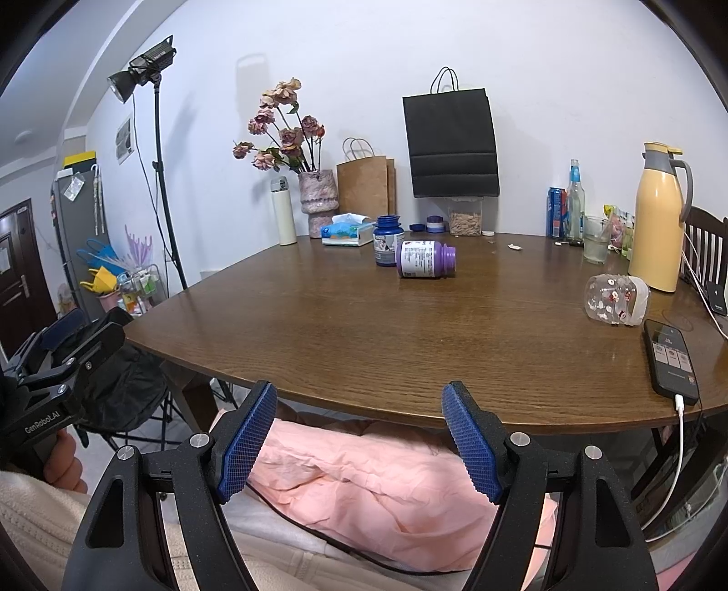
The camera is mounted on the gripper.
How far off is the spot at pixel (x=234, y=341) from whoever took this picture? 34.7 centimetres
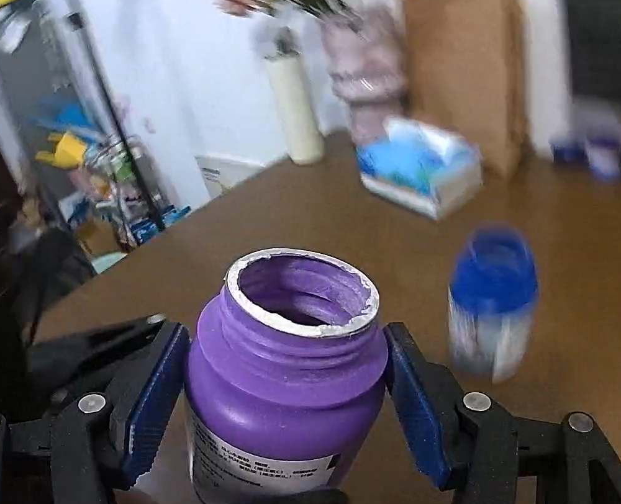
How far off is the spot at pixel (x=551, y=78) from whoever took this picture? 43.5 centimetres
